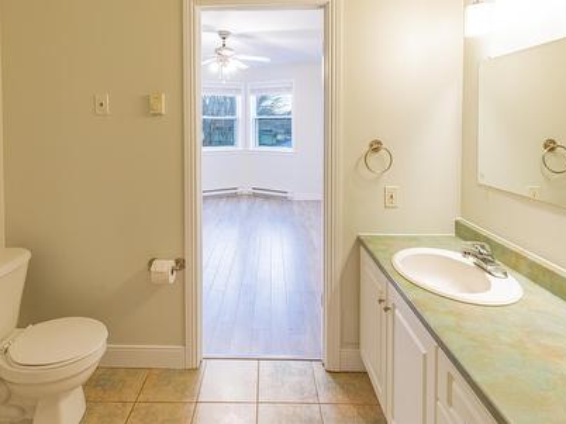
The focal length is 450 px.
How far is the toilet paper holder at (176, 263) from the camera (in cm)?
250.8
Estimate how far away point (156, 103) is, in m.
2.426
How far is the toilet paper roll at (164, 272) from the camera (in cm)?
242.6
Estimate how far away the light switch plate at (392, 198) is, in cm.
243.8
